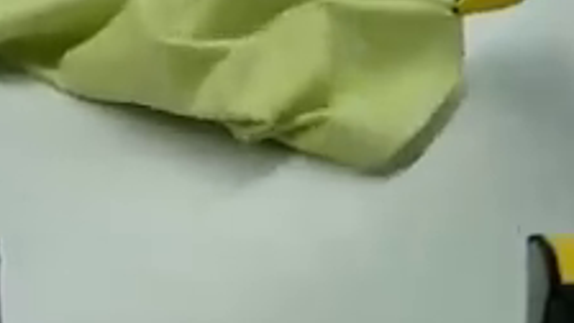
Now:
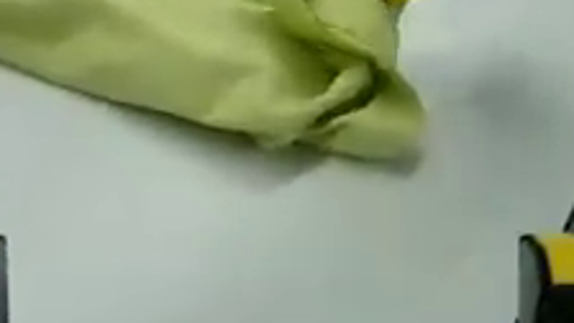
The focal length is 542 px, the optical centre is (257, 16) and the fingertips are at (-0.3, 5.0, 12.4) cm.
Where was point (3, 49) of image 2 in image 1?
[23, 74]
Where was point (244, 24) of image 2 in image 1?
[269, 35]
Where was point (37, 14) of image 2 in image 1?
[57, 37]
